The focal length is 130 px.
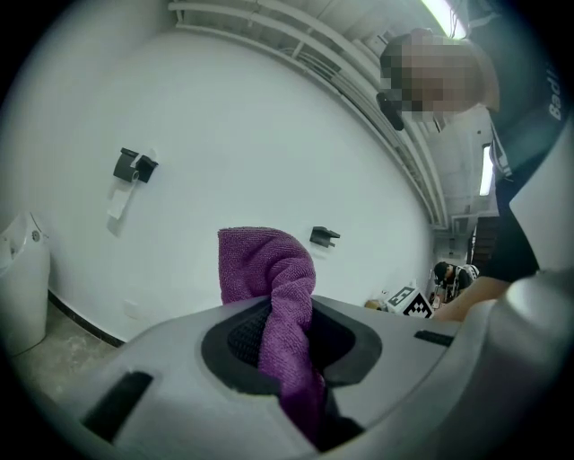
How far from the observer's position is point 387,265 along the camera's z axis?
135.7 centimetres

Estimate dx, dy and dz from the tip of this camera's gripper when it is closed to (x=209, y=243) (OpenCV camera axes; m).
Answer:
(-0.384, 0.013, 0.502)

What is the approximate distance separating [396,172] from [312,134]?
154.5 cm

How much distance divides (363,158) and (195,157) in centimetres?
142.1

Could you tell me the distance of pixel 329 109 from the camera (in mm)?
994

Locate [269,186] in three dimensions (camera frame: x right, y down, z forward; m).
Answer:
(-0.095, -0.244, 0.748)

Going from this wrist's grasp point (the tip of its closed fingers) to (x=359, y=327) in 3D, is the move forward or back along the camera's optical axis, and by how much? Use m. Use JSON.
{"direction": "back", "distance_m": 0.053}

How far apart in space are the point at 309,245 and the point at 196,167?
2.579 ft

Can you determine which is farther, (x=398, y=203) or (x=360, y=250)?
(x=398, y=203)

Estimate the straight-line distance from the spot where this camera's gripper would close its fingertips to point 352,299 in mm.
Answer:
1254

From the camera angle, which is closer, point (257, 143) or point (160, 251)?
point (160, 251)

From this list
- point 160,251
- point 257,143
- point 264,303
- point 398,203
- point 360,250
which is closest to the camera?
point 264,303

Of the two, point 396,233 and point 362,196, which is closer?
point 362,196

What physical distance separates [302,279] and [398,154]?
2349 millimetres

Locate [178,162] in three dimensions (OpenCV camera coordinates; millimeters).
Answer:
(-540, -339, 537)

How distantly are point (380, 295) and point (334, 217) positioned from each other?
1.02 metres

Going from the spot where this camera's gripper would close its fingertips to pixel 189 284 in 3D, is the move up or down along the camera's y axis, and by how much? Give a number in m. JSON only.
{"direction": "down", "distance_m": 0.219}

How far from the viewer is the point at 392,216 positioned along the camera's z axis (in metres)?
1.40

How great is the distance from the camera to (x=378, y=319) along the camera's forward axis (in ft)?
0.20

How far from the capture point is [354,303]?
3.557ft

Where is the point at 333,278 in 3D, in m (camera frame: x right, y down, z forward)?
(0.351, 0.372, 0.955)

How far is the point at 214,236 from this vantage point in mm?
625

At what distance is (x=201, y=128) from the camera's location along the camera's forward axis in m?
0.57

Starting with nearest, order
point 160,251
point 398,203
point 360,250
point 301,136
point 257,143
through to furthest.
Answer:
1. point 160,251
2. point 257,143
3. point 301,136
4. point 360,250
5. point 398,203

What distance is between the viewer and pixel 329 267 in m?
0.94

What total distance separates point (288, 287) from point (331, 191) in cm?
97.6

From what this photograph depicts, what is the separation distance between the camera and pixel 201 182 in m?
0.59
